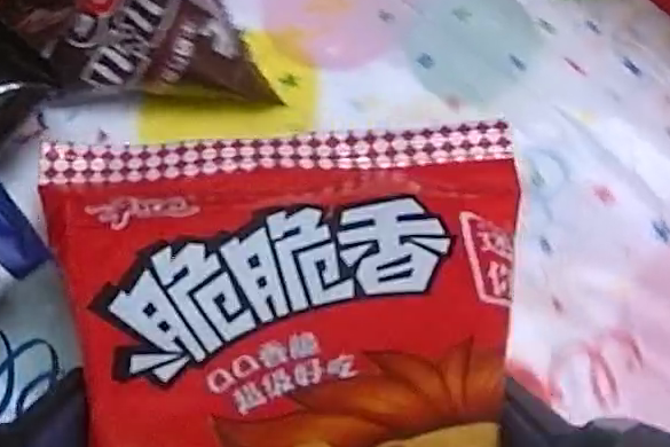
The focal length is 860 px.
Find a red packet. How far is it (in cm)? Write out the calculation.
Location: (290, 313)
Opposite edges: (86, 388), (503, 368)
Size in the image = sqrt((503 - 86)**2 + (388 - 368)**2) = 417 px
Physical size ~ 6.3 cm
Depth = focal length * physical size / size in the image = 860 * 6.3 / 417 = 13.0 cm
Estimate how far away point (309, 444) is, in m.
0.12
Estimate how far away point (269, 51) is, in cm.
22.0
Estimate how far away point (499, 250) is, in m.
0.14
